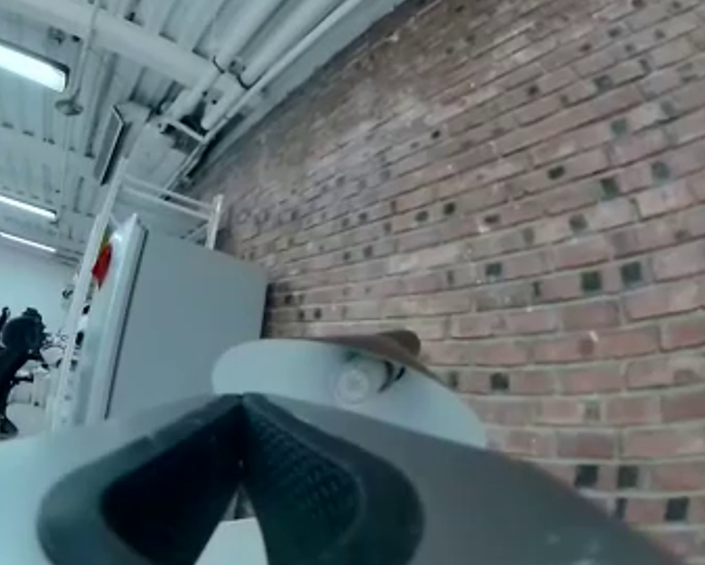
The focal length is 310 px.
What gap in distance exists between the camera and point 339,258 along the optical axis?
1.049 m

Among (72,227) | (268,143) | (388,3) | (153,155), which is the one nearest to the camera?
(388,3)

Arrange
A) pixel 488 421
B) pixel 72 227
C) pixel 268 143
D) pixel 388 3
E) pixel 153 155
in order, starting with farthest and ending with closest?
pixel 72 227
pixel 153 155
pixel 268 143
pixel 388 3
pixel 488 421

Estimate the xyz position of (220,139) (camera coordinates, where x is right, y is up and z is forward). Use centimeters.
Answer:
(-95.3, 108.8, 206.7)

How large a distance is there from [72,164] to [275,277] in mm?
3015

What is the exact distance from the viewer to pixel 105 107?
5.693 feet

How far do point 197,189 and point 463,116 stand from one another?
2.009m

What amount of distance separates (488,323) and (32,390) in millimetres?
4555

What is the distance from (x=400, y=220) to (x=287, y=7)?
133.3 centimetres

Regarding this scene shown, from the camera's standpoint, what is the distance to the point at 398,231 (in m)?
0.923

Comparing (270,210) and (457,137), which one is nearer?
(457,137)

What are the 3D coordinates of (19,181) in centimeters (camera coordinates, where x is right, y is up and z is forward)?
(-424.2, 122.2, 243.8)

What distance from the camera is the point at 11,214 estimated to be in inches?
109.38

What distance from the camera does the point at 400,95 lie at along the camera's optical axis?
1.008 metres

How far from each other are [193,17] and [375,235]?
64.40 inches

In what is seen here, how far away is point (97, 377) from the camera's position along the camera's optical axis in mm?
667

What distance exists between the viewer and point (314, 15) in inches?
41.29

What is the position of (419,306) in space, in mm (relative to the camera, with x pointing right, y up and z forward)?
(169, -61, 839)

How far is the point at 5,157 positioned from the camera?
1.981 meters

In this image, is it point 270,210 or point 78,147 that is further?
point 78,147

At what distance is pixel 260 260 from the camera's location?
4.411 feet

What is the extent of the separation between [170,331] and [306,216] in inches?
26.07
